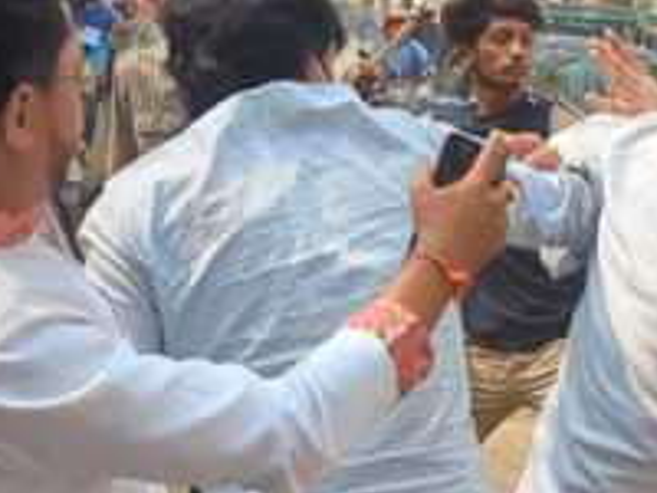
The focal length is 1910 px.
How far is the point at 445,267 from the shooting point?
6.94 feet

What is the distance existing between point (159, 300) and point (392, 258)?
33 centimetres

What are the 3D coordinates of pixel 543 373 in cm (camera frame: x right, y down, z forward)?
(55, 33, 490)

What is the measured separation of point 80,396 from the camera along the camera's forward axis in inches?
70.6

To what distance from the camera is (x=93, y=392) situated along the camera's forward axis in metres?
1.80

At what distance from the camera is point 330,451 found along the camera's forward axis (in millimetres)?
1932

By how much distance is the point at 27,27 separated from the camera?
6.18 ft

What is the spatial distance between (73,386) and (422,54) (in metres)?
9.65

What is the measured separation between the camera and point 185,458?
184 cm

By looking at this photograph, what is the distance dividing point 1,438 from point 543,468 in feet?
4.37

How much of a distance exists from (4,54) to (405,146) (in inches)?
34.5

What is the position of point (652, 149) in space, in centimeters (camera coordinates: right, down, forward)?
(51, -15, 297)

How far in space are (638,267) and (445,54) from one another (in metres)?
3.57

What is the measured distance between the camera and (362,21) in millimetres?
30811

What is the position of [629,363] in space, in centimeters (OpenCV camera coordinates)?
(44, 17, 279)

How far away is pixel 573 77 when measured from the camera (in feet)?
28.1

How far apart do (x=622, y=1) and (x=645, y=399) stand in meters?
11.5

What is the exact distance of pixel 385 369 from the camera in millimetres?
1997
